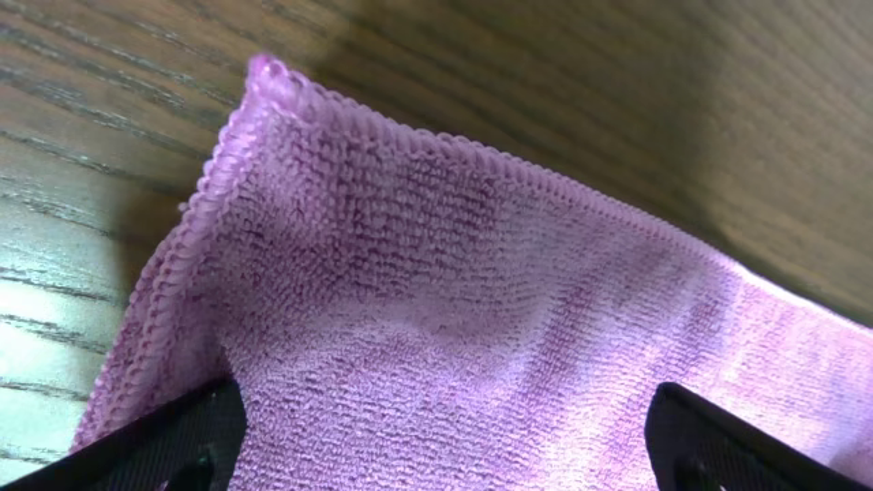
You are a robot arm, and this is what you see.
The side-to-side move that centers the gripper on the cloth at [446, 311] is 0.003 meters right.
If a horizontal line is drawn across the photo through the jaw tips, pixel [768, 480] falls below it.
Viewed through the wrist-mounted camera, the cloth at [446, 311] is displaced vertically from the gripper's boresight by 0.012 meters up.
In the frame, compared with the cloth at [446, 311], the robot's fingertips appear lower.
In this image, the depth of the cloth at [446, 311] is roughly 0.106 meters.
